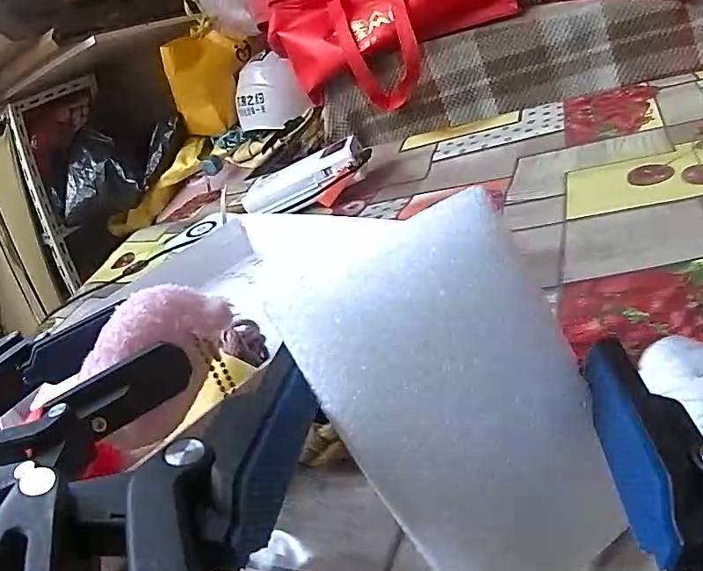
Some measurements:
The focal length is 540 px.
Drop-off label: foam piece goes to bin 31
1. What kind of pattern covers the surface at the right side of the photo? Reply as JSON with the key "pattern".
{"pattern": "colourful patchwork of rectangles with fruit pictures"}
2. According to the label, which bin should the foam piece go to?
Bin 31
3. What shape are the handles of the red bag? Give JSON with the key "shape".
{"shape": "loop"}
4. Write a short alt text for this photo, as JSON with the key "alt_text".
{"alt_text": "A gripper with blue pads around a white foam piece, with a red bag and other household clutter behind it"}
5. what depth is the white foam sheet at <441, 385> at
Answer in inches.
approximately 4 in
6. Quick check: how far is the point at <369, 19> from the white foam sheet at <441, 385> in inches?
approximately 31 in
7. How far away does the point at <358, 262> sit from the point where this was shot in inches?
approximately 4 in
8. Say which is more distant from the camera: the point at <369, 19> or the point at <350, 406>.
the point at <369, 19>
